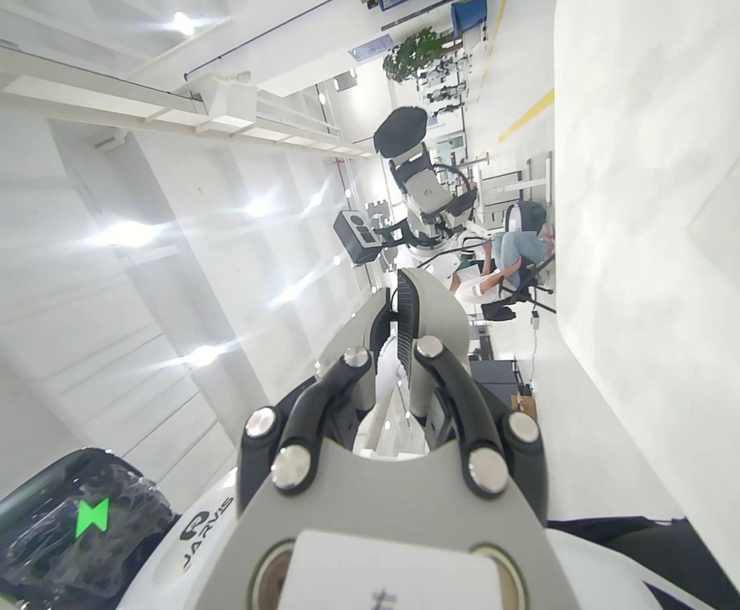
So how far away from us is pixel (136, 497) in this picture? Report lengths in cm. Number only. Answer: 44
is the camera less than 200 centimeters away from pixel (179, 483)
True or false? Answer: false
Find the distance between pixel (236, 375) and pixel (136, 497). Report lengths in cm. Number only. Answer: 493
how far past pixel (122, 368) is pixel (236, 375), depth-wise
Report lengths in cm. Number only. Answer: 110
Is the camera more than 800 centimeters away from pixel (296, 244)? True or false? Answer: false
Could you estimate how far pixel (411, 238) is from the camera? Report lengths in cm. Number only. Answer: 37
